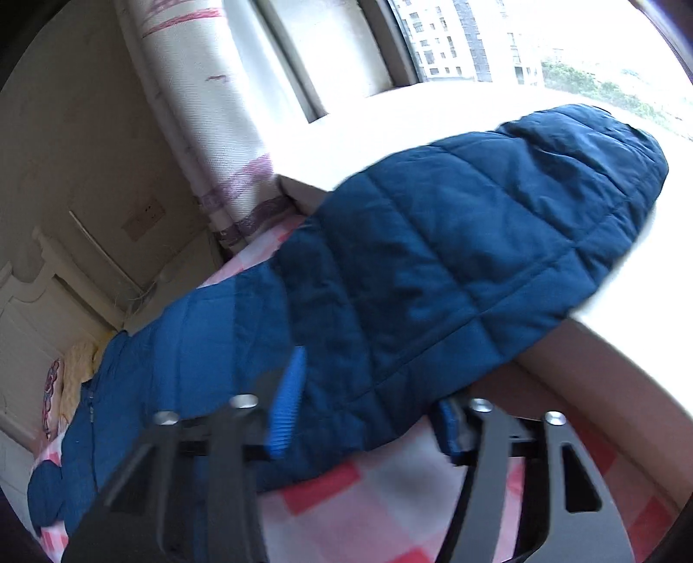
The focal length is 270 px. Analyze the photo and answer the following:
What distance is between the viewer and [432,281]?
0.109 m

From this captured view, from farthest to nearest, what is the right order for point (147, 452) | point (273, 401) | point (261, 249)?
point (261, 249)
point (273, 401)
point (147, 452)

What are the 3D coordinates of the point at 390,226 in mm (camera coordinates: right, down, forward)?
(21, -32, 134)

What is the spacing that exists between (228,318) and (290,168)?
19.8 centimetres

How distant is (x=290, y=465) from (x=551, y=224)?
17.2cm

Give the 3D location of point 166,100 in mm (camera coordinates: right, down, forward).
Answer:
(-212, -219, 199)

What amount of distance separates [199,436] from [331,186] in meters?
0.205

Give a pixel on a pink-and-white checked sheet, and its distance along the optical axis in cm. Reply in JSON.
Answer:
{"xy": [381, 498], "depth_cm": 11.8}

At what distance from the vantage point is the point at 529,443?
0.058m

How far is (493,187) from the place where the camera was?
0.113 metres

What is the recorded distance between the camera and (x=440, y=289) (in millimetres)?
105

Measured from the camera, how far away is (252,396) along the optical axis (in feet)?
0.255

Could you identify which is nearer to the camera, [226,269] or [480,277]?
[480,277]

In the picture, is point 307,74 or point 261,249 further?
point 307,74

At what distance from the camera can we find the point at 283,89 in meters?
0.342

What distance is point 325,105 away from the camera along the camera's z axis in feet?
1.471

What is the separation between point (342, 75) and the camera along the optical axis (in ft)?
1.401

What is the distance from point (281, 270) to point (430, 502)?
190 mm
